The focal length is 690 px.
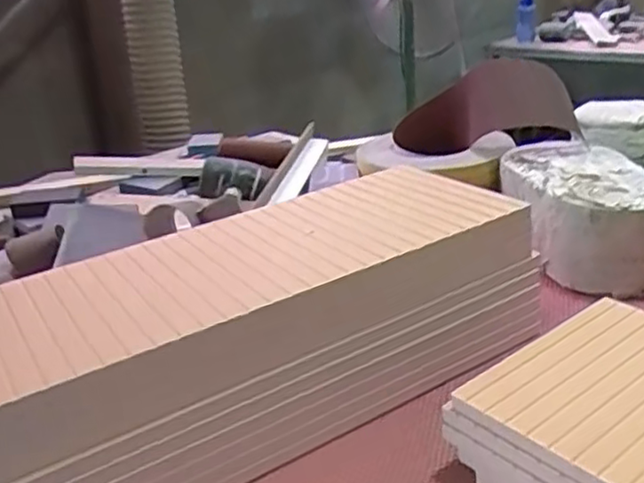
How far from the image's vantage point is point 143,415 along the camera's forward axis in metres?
0.527

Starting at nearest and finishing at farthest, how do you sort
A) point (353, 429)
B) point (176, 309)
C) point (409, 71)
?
point (176, 309), point (353, 429), point (409, 71)

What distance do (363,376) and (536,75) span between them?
0.626 metres

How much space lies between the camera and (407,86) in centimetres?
225.4

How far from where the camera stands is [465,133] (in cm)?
112.2

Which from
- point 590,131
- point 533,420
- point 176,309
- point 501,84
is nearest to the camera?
point 533,420

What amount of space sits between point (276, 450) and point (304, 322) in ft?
0.379

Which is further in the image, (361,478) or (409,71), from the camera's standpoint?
(409,71)

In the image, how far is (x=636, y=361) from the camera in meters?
0.564

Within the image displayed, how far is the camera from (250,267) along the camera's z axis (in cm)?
64.1

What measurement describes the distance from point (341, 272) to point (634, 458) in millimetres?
271

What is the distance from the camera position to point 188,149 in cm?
141.1

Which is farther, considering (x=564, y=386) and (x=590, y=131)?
(x=590, y=131)

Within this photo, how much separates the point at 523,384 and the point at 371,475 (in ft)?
0.509

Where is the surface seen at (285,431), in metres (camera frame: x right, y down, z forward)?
(-0.032, 0.166, 0.603)

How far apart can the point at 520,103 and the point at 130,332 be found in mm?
769

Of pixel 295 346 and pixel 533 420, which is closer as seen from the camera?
pixel 533 420

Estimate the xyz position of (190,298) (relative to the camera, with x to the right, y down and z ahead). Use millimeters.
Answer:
(-111, 49, 589)

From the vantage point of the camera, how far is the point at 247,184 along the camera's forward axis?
1.044 metres

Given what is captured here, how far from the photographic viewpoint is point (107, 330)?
1.847ft

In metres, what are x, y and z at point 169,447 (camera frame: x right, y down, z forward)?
(-0.120, 0.162, 0.546)

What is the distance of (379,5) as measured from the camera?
215.4 cm

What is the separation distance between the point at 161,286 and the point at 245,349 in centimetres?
11.3
